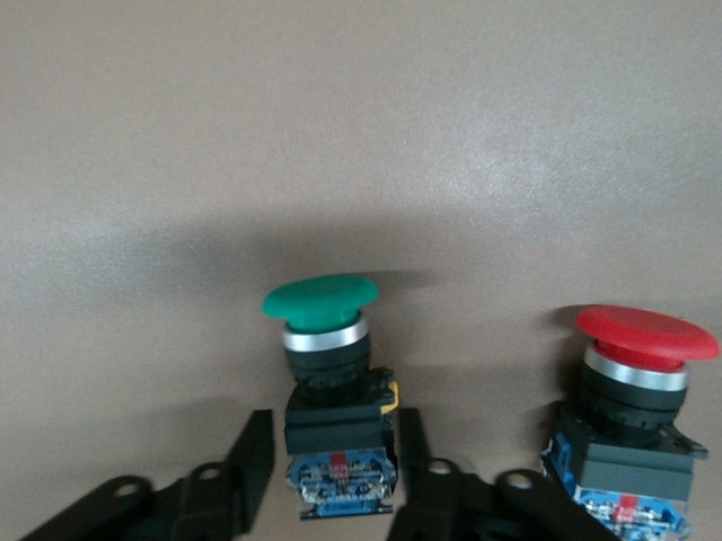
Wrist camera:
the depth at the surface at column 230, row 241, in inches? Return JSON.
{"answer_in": 6.3}

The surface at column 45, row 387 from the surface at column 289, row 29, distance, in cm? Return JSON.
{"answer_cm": 16.9}

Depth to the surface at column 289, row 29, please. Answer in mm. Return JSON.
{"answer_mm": 149}

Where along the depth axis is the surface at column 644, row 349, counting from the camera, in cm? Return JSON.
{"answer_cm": 12.6}

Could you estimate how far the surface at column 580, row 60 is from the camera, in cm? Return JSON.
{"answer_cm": 14.2}

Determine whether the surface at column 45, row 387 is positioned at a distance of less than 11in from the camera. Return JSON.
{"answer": true}

